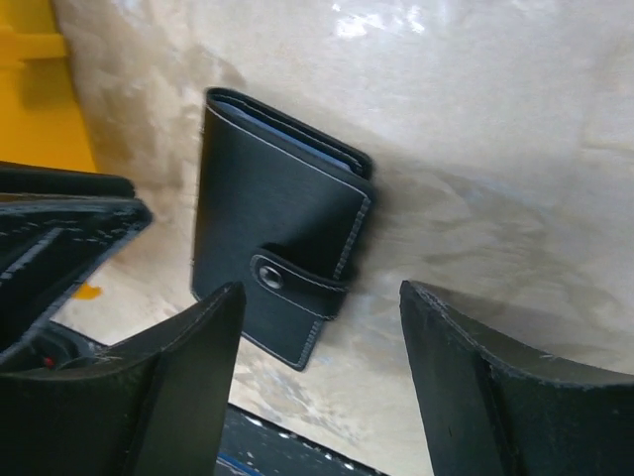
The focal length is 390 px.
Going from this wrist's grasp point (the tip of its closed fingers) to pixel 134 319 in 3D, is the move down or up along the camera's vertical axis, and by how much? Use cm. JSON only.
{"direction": "down", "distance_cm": 4.1}

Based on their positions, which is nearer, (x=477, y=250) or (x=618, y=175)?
(x=618, y=175)

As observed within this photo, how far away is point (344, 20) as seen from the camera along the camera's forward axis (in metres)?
0.120

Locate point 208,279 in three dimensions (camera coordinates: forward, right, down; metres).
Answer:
(0.190, -0.057, 0.017)

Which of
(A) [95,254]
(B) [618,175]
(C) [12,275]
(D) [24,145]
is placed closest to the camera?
(B) [618,175]

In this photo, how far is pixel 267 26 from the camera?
0.135 metres

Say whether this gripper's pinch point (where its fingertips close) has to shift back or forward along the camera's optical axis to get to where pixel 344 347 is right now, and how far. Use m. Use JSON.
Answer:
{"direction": "forward", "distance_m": 0.035}

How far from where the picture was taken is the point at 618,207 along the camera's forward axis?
103 millimetres

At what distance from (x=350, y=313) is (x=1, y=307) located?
13.6 cm

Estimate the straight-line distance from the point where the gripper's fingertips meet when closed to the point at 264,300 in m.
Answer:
0.034

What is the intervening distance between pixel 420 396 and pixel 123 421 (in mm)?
88

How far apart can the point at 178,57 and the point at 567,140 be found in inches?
5.85

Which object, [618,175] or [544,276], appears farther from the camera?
[544,276]

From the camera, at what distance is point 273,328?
6.93 inches

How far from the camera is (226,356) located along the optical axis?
4.76 inches

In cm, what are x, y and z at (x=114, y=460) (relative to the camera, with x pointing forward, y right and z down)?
(6.3, -3.5, 3.6)

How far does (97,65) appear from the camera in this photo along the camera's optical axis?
19.3cm

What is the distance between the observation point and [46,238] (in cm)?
14.8

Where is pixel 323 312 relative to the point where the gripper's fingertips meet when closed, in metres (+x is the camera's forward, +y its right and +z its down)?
(0.005, 0.001, 0.009)

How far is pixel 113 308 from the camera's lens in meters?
0.312

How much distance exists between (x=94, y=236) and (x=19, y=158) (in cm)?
7.6

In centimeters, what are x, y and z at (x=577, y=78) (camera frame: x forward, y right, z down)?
(9.6, 6.3, -4.1)

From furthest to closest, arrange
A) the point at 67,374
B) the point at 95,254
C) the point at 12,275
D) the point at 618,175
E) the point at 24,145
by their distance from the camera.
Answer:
the point at 24,145
the point at 95,254
the point at 12,275
the point at 618,175
the point at 67,374

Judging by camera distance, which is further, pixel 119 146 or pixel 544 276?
pixel 119 146

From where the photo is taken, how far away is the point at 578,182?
106mm

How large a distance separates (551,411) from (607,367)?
0.310 ft

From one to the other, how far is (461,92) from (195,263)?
5.58 inches
